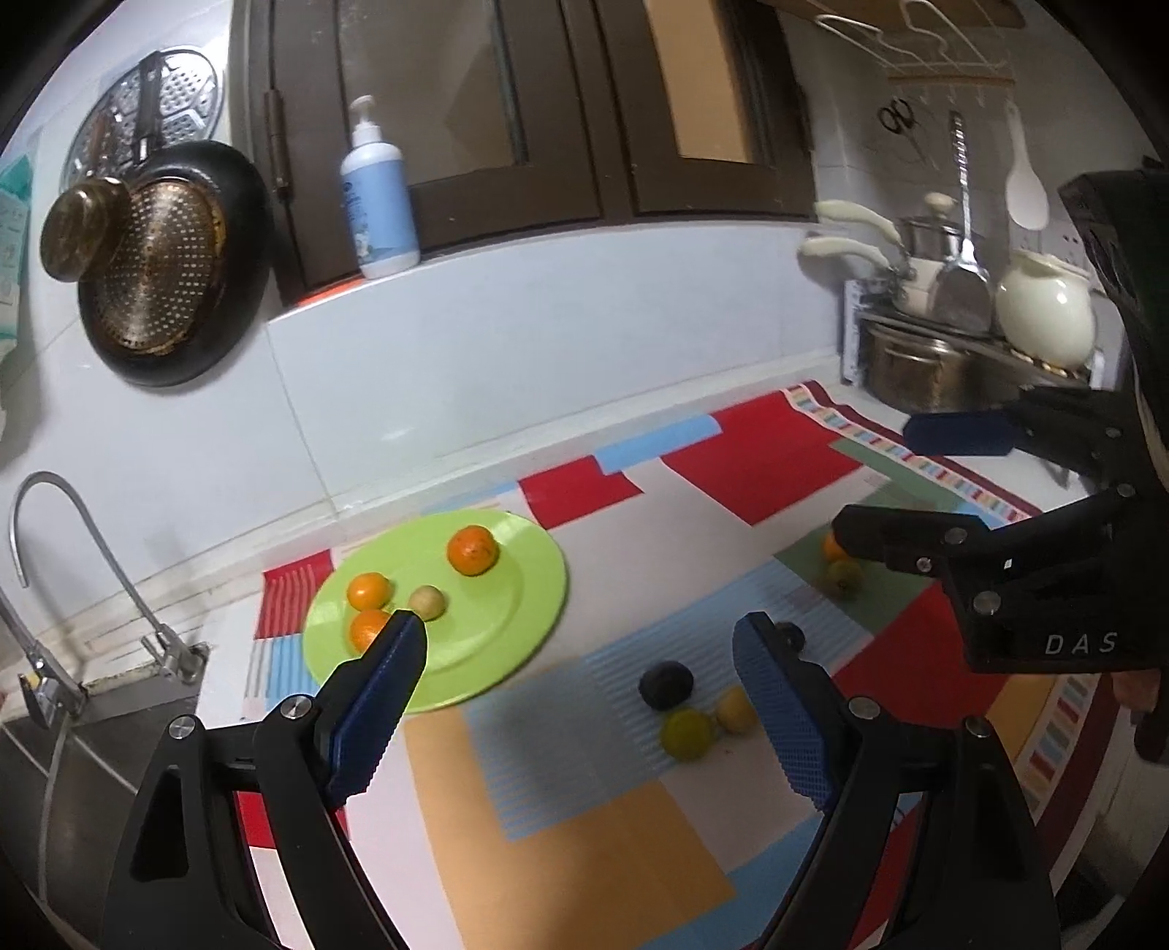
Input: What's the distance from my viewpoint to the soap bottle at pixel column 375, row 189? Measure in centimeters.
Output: I'd estimate 29.1 cm.
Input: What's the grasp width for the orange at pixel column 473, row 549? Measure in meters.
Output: Close to 0.041 m.
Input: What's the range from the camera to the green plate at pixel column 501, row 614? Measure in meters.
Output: Roughly 0.311 m from the viewpoint.
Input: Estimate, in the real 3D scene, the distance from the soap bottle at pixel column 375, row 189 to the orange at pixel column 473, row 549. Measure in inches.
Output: Somewhere around 12.7 in.
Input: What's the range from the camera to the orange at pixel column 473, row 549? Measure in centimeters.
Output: About 33.8 cm.
